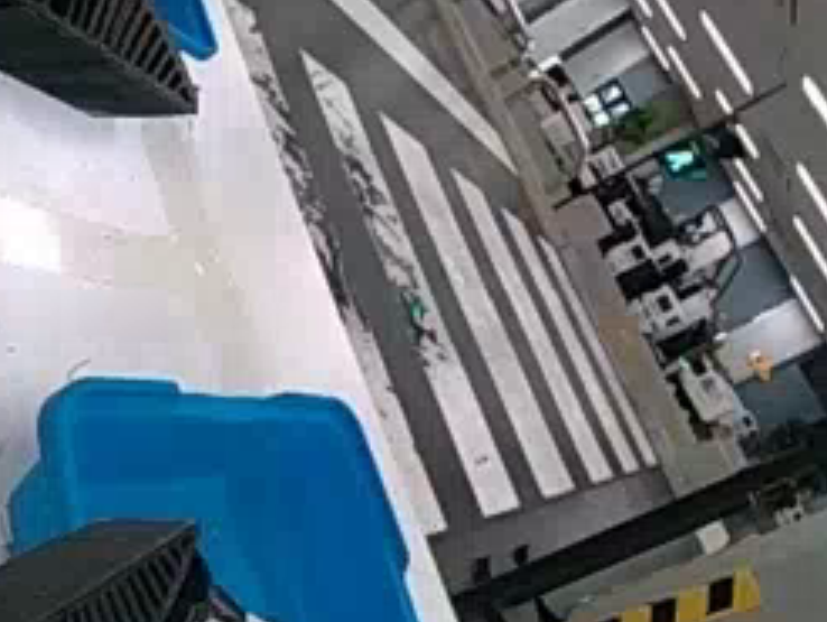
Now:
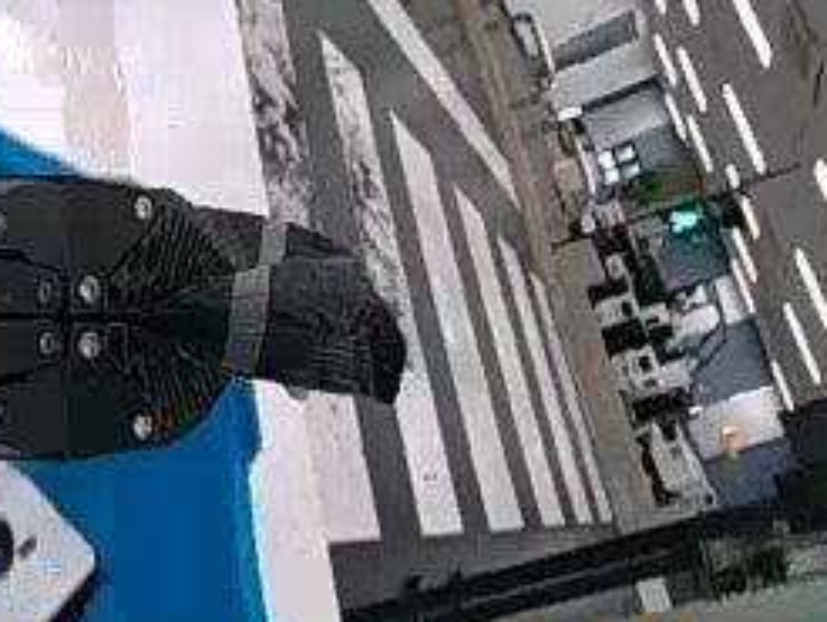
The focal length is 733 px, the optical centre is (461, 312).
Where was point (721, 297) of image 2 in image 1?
[729, 221]
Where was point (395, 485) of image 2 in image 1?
[450, 475]
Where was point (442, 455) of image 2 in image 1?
[487, 436]
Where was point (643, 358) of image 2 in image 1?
[662, 297]
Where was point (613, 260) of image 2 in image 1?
[616, 206]
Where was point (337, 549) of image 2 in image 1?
hidden
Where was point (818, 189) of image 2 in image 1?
[810, 105]
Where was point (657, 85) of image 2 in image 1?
[632, 19]
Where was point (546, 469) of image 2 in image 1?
[586, 426]
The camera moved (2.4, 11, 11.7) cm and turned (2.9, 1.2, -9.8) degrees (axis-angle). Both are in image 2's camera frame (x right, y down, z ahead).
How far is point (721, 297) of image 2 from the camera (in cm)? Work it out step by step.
Match in image 1: (729, 221)
Lens distortion: small
With the camera's turn undone = (729, 221) rotated by (-2.9, -1.2, 9.8) degrees = (719, 304)
Parallax in y = 304 − 297 = 7 px, too small to triangulate
Estimated depth ≈ 906.8 cm
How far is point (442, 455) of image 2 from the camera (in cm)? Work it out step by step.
Match in image 1: (487, 436)
Lens distortion: small
With the camera's turn undone = (487, 436) rotated by (-2.9, -1.2, 9.8) degrees = (447, 476)
Parallax in y = 476 − 455 = 21 px
Pixels from centre = 476 − 312 = 164 px
Depth = (focal length × move down − pixels from centre × move ahead) ÷ parallax = (733 × 11 − 164 × 11.7) ÷ 21 = (8063 − 1918.8) ÷ 21 = 6144.2 ÷ 21 = 292.6 cm
